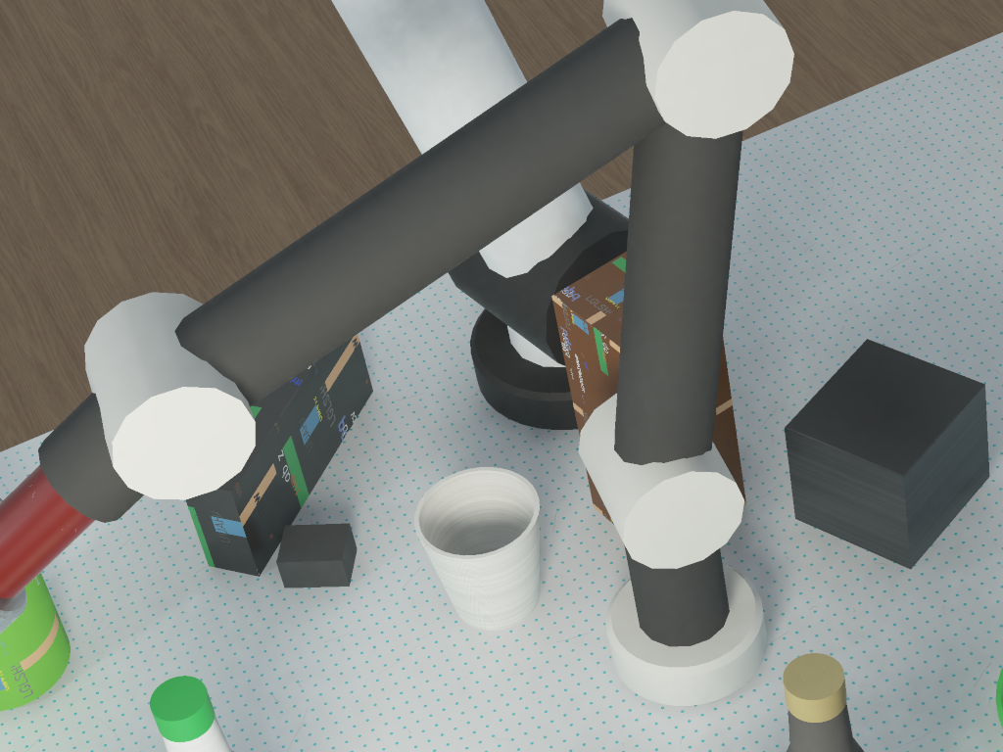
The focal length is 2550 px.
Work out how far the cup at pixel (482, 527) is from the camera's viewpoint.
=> 1.63 m
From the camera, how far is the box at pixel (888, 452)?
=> 1.55 m
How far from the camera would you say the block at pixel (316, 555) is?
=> 1.65 m
